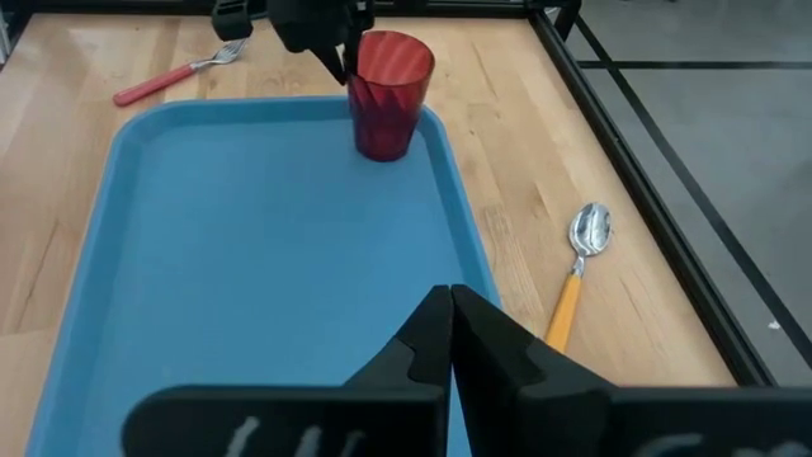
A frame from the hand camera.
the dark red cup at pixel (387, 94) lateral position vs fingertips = left 2.9 centimetres
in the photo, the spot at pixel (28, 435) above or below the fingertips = below
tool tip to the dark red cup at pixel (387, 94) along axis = 29.1 centimetres
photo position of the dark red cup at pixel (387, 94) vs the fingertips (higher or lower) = higher
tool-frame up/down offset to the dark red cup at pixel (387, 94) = up 4.1 centimetres
